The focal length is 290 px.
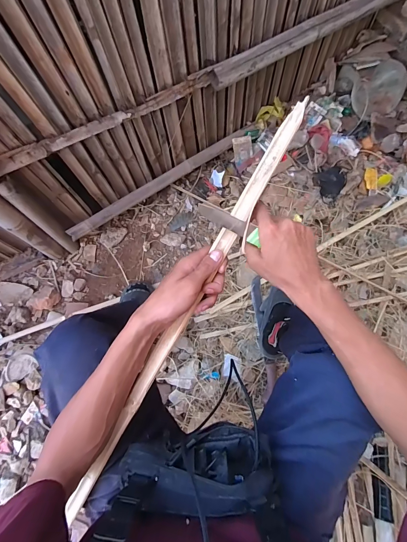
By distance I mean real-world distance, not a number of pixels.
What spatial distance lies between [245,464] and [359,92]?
1.320 m

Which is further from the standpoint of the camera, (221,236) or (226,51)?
(226,51)

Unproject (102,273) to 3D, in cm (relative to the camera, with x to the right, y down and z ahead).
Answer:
(-39.6, 0.8, 112.3)

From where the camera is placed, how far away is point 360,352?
0.364m

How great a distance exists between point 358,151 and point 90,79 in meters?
0.971

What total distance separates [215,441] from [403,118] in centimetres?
137.8

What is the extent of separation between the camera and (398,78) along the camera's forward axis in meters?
1.109

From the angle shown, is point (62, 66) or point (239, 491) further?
point (62, 66)

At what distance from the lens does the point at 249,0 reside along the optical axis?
760 millimetres

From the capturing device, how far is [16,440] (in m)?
0.964

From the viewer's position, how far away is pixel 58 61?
635mm

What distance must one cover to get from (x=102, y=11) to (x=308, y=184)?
831mm

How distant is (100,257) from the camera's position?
1137mm

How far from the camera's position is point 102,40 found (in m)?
0.648

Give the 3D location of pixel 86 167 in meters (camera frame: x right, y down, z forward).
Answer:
(-0.367, -0.326, 0.897)

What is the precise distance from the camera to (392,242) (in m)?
1.020

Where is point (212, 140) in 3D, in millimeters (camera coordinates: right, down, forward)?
(36, -519, 1133)

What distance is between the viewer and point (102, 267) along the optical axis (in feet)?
3.693

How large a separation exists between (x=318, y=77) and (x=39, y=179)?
1.152m

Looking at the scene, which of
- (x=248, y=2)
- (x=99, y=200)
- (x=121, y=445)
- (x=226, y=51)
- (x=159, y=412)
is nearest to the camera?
(x=121, y=445)

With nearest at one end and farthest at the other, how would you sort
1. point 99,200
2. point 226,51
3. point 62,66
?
point 62,66
point 226,51
point 99,200

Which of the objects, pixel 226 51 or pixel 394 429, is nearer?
pixel 394 429

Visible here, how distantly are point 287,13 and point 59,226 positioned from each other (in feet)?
3.245
